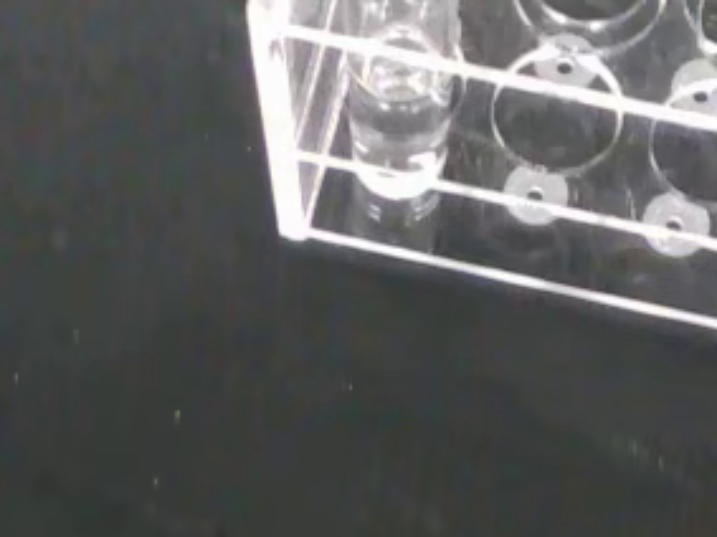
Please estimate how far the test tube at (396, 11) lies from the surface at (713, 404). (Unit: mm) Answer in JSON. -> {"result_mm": 89}
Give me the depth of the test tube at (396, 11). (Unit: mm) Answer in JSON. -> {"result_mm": 215}
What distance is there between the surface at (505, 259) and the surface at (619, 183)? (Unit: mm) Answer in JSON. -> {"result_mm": 23}
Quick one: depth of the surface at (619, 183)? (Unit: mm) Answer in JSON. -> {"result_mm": 264}
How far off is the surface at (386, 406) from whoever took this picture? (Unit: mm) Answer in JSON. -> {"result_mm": 257}
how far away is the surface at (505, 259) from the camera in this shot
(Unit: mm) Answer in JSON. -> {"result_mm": 265}
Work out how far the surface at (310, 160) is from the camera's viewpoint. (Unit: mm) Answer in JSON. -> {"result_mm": 238}
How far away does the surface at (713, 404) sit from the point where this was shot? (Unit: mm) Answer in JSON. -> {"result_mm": 257}
